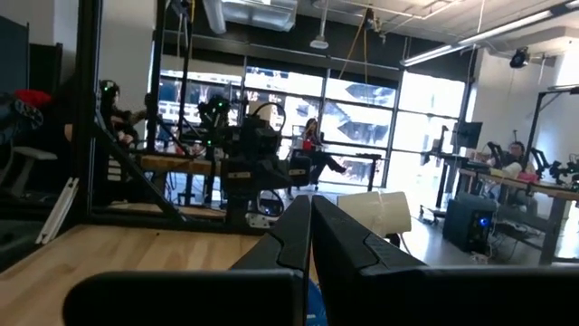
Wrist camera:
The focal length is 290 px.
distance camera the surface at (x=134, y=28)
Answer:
3212 millimeters
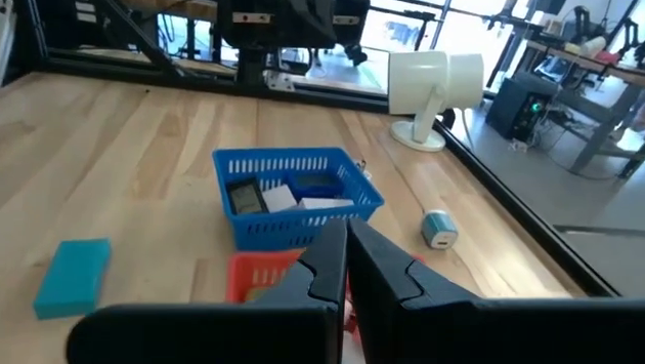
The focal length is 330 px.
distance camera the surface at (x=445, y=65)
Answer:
527 millimeters
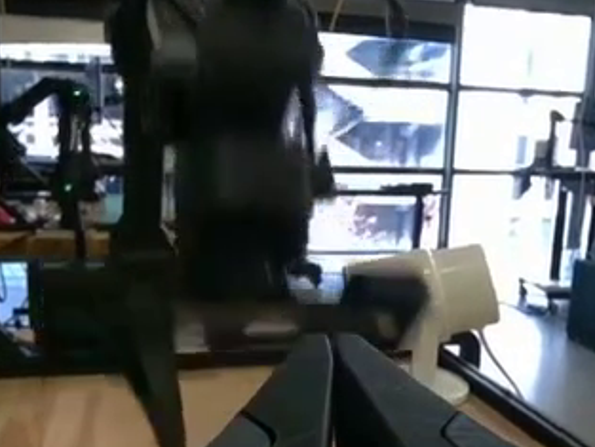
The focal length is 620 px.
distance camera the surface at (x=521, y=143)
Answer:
4610 millimeters
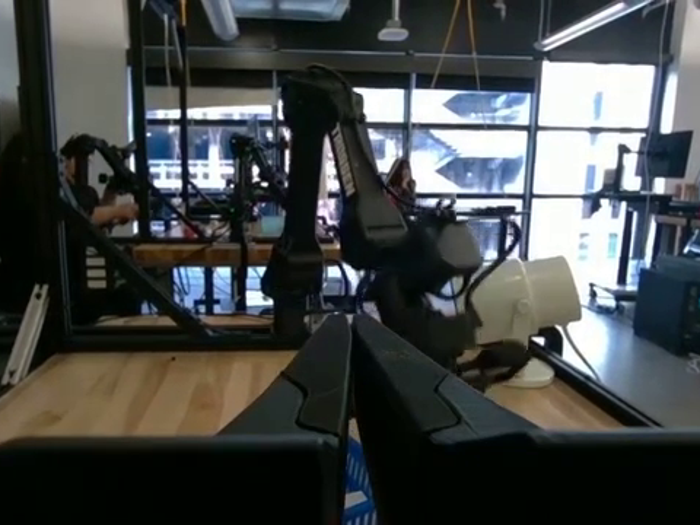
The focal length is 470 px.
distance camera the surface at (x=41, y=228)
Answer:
656 millimeters
